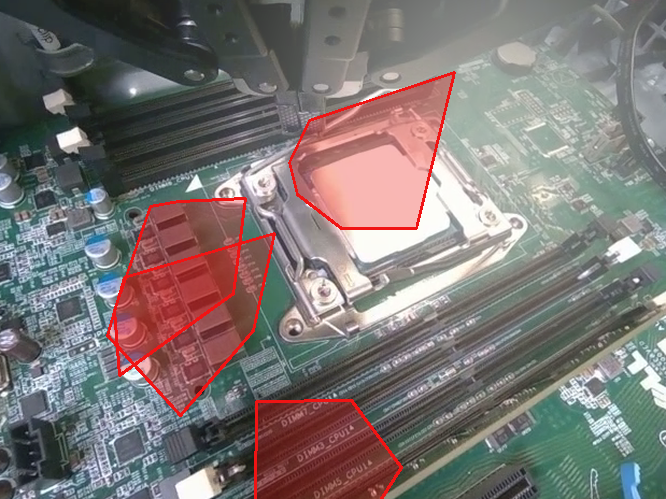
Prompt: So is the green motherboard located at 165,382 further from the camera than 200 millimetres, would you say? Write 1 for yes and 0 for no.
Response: 0

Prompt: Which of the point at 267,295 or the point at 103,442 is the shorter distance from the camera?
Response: The point at 103,442.

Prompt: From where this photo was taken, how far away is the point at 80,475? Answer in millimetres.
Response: About 108 millimetres.

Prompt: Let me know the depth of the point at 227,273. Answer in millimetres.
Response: About 139 millimetres.

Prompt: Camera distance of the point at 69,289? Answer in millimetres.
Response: About 132 millimetres.

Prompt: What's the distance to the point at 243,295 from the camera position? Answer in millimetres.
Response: About 137 millimetres.

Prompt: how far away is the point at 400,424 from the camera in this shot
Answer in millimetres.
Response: About 121 millimetres.

